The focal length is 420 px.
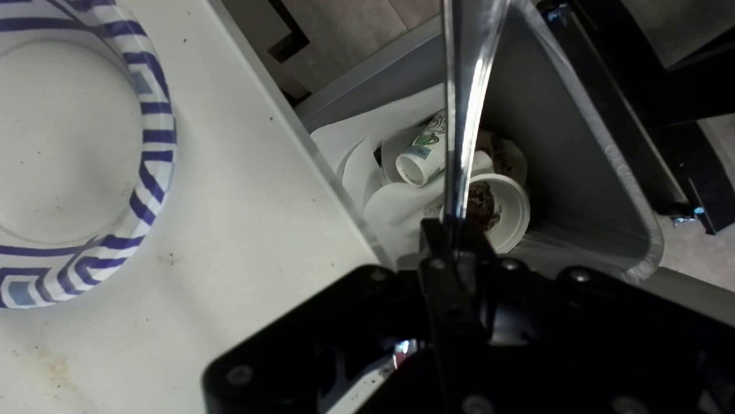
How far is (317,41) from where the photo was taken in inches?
41.18

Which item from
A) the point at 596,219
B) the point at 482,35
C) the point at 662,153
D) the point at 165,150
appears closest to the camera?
the point at 482,35

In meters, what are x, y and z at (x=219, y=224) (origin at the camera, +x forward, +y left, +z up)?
(0.207, 0.074, -0.008)

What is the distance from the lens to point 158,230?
0.209 metres

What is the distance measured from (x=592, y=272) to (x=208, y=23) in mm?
193

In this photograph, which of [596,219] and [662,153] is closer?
[596,219]

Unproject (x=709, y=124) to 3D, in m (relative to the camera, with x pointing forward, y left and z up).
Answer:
(1.014, -0.814, 0.202)

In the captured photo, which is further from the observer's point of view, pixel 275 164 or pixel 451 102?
pixel 275 164

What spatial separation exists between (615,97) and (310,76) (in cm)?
72.1

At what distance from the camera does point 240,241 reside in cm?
20.7

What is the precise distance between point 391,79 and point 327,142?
0.407ft

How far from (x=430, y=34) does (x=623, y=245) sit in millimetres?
355

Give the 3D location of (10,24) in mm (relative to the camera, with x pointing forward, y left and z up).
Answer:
(196, 167, 85)

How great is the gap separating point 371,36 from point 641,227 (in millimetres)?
764

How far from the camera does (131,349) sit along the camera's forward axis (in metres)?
0.216

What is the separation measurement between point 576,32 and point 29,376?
111.3 centimetres

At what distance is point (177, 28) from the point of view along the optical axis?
201 mm

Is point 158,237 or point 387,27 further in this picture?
point 387,27

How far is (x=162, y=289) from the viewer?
0.212 meters

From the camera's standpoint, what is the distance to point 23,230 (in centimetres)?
20.9

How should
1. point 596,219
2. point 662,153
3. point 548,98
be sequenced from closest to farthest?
point 548,98, point 596,219, point 662,153

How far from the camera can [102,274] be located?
0.176m

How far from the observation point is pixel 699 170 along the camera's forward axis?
0.904 metres
